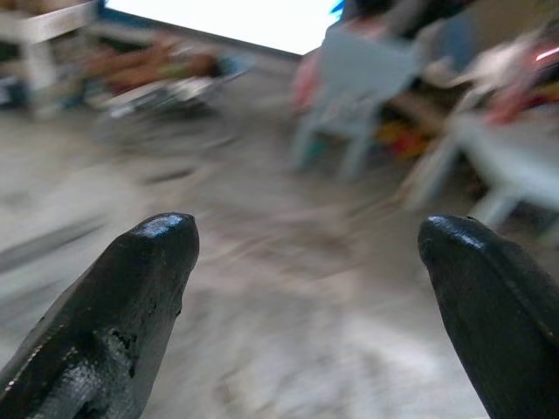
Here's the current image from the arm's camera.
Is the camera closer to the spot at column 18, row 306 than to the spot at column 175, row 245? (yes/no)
No.
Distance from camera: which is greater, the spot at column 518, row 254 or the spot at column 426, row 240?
The spot at column 426, row 240.
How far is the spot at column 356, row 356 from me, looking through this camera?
About 92.7 cm.
